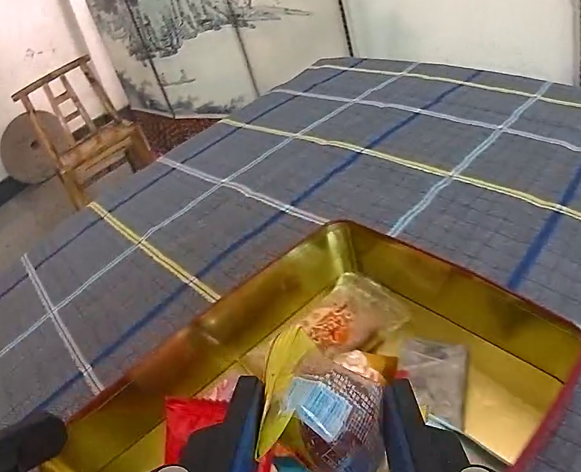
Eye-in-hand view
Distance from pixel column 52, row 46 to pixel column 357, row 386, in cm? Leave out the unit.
313.2
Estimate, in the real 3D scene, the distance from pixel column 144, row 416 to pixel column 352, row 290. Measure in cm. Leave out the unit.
14.6
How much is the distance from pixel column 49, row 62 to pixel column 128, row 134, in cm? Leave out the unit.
130.5
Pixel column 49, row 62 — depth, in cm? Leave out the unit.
253.1
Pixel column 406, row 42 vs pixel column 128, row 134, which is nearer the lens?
pixel column 406, row 42
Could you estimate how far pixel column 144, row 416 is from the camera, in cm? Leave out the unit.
24.2
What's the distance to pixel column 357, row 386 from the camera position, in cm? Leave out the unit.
10.5
